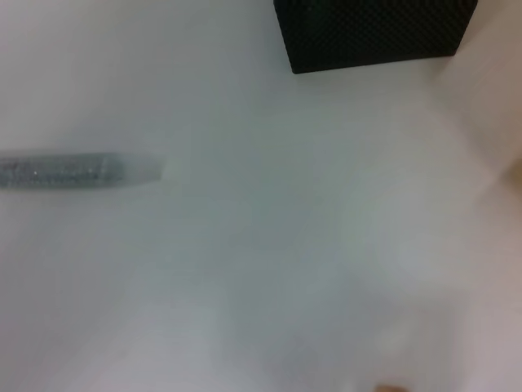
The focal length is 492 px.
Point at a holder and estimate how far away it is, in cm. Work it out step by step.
Location: (374, 33)
Endpoints: (283, 36), (462, 36)
Size in the image = 462 - 283 = 179 px
Actual size ≈ 7.3 cm
Distance from the camera = focal length × actual size / size in the image = 492 × 7.3 / 179 = 20.1 cm
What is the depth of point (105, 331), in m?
0.218
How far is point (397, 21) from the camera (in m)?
0.187
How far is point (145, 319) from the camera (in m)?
0.216
